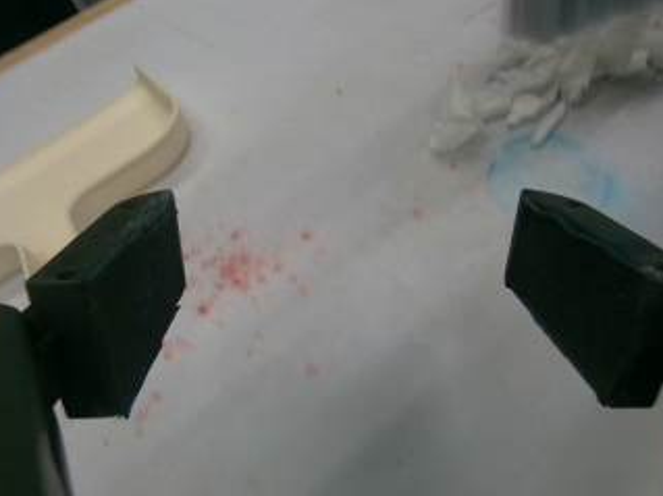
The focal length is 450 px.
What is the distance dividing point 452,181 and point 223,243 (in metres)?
0.101

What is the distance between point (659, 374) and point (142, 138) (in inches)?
10.09

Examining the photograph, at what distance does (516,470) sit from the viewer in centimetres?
12.3

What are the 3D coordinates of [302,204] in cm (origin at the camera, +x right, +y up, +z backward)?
(-1.3, 1.9, -19.9)

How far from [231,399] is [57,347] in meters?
0.089

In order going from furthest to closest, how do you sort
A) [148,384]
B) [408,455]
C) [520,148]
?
[520,148] → [148,384] → [408,455]

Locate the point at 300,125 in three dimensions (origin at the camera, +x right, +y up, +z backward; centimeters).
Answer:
(-1.6, 6.3, -23.3)

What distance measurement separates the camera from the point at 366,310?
16.2cm

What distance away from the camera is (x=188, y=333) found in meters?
0.172

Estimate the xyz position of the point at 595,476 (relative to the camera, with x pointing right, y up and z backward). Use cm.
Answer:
(6.9, -6.0, -11.9)

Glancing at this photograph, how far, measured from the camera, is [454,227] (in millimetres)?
174

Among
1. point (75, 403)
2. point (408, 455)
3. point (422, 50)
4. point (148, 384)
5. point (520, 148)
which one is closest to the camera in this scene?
point (75, 403)

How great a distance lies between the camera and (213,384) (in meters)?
0.157

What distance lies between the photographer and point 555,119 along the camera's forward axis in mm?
195

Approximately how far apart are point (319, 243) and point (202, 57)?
0.191 meters

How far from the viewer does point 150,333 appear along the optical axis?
9.0cm

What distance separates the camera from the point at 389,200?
18.9 centimetres

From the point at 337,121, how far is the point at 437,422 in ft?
0.496

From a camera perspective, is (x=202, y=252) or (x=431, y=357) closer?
(x=431, y=357)

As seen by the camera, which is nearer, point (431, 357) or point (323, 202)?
point (431, 357)

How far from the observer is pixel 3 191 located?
0.836ft
